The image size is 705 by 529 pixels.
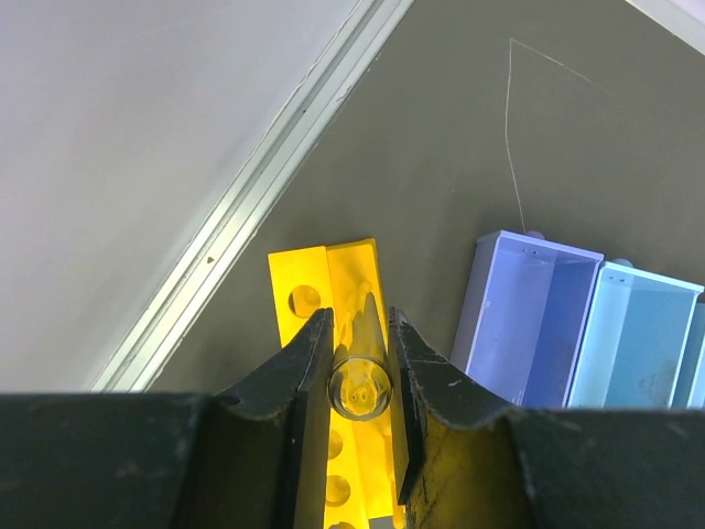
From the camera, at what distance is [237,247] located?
38.7cm

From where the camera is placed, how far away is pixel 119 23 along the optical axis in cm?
19.1

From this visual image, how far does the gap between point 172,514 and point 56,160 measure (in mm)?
234

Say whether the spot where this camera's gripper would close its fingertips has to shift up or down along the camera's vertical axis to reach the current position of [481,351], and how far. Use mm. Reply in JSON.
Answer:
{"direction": "down", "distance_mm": 55}

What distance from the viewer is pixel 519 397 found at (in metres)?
0.371

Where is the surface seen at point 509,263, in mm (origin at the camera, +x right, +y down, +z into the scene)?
(132, -1, 374)

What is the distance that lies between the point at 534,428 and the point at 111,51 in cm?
23.5

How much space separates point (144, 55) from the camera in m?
0.216

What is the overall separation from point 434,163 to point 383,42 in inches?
4.70

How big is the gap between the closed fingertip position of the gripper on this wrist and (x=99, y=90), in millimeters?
171

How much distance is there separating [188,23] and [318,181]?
6.71 inches

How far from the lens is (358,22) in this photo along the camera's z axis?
40.5 cm

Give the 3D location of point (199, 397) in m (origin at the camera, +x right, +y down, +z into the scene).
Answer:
(-0.013, 0.011, 0.035)

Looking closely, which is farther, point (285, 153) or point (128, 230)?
point (285, 153)

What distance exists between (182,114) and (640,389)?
1.291ft

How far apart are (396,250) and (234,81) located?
7.28 inches

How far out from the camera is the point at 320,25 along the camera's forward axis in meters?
0.373

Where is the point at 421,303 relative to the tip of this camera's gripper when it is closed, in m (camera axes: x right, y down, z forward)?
(0.054, 0.014, 0.228)

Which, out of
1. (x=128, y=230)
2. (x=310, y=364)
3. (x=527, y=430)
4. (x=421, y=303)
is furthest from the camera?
(x=421, y=303)

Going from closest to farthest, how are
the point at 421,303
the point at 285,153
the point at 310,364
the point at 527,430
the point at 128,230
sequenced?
the point at 527,430 < the point at 310,364 < the point at 128,230 < the point at 421,303 < the point at 285,153

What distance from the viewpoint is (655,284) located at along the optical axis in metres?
0.321

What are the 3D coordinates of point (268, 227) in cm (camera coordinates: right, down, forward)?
(-7.9, -3.3, 37.8)

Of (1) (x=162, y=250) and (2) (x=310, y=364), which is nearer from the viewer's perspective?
(2) (x=310, y=364)

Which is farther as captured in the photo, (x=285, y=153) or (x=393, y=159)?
(x=285, y=153)

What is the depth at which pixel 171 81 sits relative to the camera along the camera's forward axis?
0.247 metres

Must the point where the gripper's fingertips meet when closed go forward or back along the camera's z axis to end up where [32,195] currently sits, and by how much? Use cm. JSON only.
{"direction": "forward", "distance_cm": 6.0}

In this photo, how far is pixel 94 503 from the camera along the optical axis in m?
0.030
